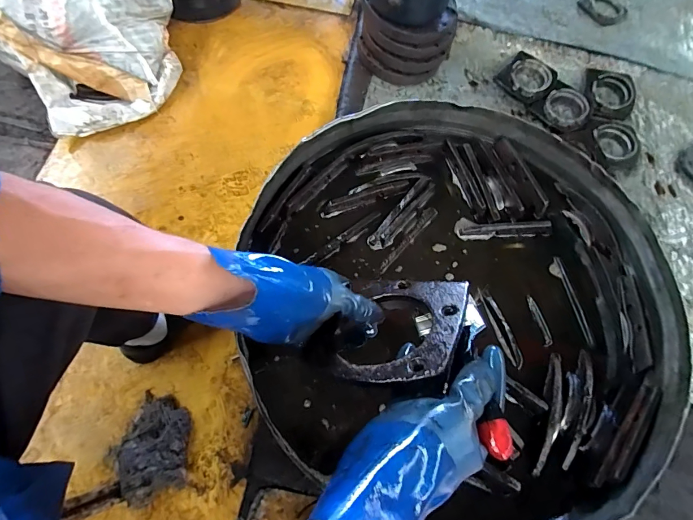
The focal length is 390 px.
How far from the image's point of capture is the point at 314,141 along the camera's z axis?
57.3 cm

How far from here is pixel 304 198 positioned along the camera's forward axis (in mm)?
576

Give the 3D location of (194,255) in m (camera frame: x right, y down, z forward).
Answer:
(-0.139, -0.004, 0.355)

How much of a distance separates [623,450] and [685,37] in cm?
153.0

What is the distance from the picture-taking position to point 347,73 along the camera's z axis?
1.147 metres

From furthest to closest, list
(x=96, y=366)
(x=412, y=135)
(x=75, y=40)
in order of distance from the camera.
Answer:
(x=75, y=40) > (x=96, y=366) > (x=412, y=135)

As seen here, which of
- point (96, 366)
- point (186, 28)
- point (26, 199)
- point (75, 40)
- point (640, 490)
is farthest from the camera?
point (186, 28)

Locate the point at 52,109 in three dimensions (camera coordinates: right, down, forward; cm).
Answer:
(-71.2, -36.4, 94.5)

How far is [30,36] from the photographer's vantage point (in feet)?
2.956

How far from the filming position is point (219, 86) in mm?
1116

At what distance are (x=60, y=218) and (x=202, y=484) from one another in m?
0.635

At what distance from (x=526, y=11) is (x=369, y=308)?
140.0 cm

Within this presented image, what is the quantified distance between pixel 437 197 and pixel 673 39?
1.346 metres

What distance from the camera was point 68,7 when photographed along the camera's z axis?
90.5 cm

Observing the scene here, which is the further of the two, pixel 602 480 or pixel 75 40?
pixel 75 40

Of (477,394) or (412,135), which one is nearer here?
(477,394)

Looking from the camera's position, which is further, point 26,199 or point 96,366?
point 96,366

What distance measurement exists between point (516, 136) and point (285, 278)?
469 mm

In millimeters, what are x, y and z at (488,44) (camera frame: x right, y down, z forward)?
(438, -665, 1208)

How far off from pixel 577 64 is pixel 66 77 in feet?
4.622

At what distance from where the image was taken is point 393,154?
0.618 metres

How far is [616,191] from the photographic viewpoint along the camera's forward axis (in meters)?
0.562

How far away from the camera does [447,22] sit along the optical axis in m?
1.028
